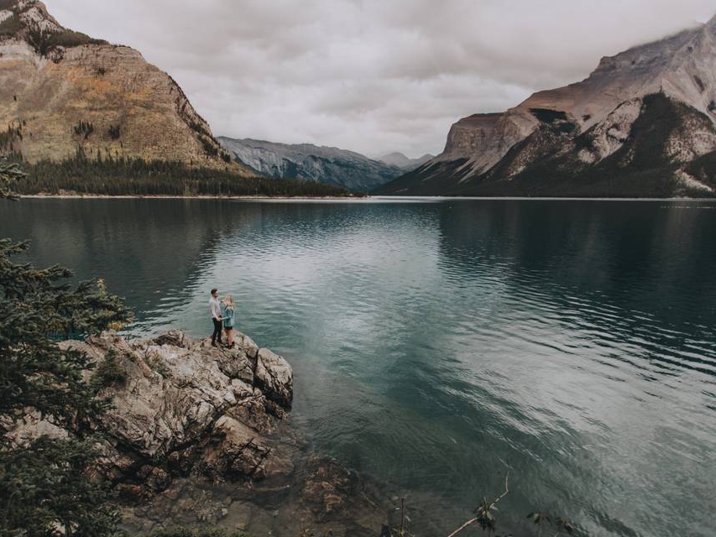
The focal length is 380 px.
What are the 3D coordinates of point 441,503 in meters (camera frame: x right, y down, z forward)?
(3.87, 11.00, 17.98)

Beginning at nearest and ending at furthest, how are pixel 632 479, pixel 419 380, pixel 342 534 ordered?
pixel 342 534
pixel 632 479
pixel 419 380

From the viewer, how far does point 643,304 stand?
152 feet

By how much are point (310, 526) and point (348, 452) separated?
5.14 m

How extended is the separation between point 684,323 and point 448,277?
88.8 ft

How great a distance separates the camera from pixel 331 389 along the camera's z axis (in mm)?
27122

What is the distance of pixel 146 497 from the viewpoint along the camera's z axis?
16956mm

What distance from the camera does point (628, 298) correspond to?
48.4m

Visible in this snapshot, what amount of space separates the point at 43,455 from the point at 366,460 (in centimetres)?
1564

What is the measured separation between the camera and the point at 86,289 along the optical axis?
9.75 metres

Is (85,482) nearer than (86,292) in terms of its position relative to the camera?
Yes

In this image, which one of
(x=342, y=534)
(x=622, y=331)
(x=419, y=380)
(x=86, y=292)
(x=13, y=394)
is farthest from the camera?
(x=622, y=331)

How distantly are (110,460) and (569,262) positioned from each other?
7121 cm

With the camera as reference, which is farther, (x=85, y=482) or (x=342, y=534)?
(x=342, y=534)

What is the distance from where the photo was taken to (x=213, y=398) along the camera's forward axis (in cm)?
2156

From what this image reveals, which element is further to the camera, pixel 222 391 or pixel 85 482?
pixel 222 391

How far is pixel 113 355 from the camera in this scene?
63.6ft

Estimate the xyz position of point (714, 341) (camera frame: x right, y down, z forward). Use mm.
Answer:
(32514, 6649, 35831)

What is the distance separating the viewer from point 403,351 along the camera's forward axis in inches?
1307

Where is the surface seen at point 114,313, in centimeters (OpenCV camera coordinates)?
(-598, 111, 917)

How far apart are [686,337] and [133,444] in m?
45.4

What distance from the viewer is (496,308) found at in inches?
1745

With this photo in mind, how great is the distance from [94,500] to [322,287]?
4419 cm
